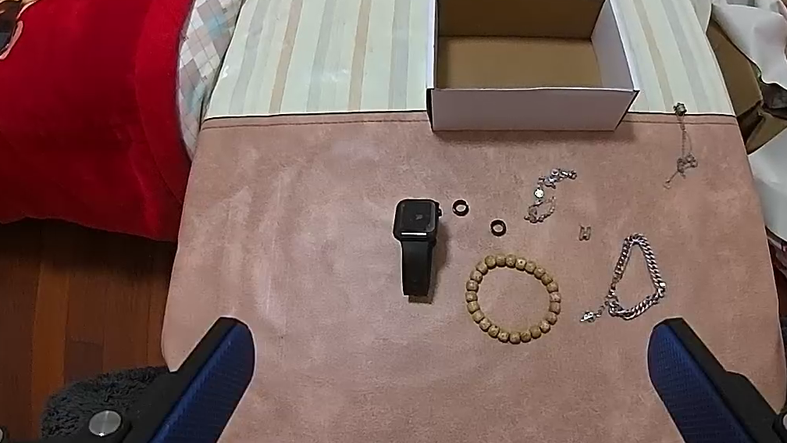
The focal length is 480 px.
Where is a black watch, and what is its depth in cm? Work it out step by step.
Position in the image: (416, 241)
Edges: (406, 295), (420, 198)
Apparent span = √((420 - 406)² + (295 - 198)²) = 98 px
Real span ≈ 7.7 cm
Distance from the camera = focal length · real span / apparent span = 480 · 7.7 / 98 = 37.7 cm
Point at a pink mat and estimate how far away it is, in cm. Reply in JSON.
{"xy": [329, 355], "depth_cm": 36.8}
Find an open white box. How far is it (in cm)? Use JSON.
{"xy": [528, 108], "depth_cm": 42.0}
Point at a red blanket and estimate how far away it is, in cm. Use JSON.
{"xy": [79, 89], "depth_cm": 42.8}
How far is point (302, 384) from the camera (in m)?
0.357
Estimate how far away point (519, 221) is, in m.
0.416
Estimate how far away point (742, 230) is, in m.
0.409
